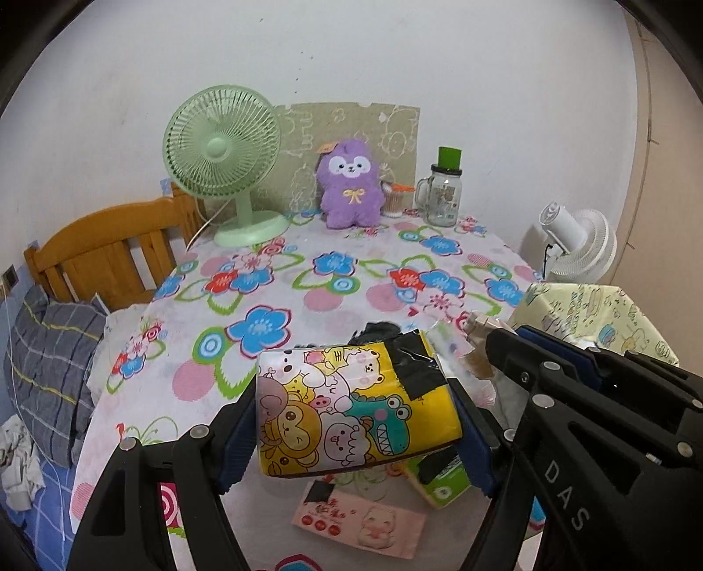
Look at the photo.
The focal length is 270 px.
**Question:** Less than 53 inches from the camera: is that where the cotton swab cup at (393, 200) is? Reply YES or NO.
**Answer:** YES.

**Question:** What distance is there between the purple plush at (349, 185) and the pink pack at (360, 523)? Round it. Reply in plain English.
**Answer:** Around 22 inches, point to point.

**Question:** How much distance separates the camera from the purple plush at (349, 185)? Round it. Reply in plain English.
**Answer:** Looks like 21 inches.

**Question:** Which lies at a shorter distance from the camera: the green pack at (440, 479) or the green desk fan at (224, 163)? Reply in plain English.
**Answer:** The green pack is closest.

**Question:** What distance is the pink pack at (360, 523) from the camera at? Round it. Reply in plain English.
**Answer:** About 6 inches from the camera.

